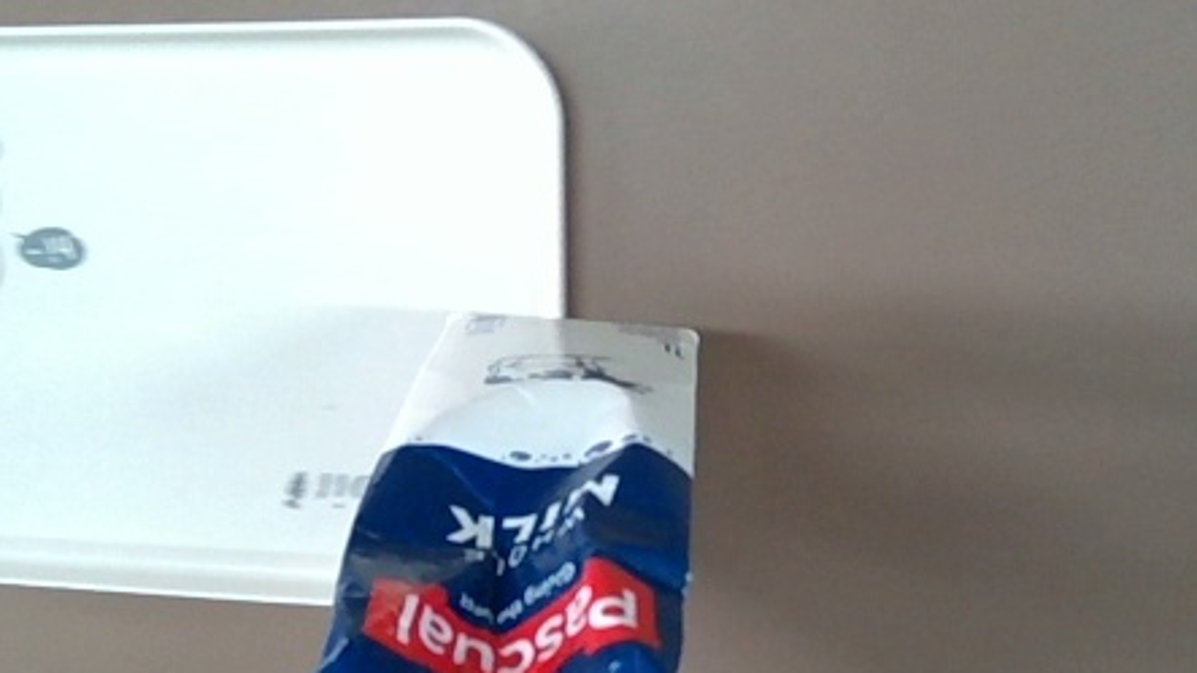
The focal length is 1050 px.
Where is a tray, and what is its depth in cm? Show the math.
Location: (133, 274)
Opposite edges: (156, 27), (166, 592)
Size in pixels = √((166 - 156)² + (592 - 27)²) = 565 px
Physical size ≈ 22.2 cm
Depth = focal length × physical size / size in pixels = 1050 × 22.2 / 565 = 41.3 cm
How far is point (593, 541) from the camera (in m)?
0.159
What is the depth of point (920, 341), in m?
0.369
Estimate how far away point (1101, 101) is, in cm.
33.6
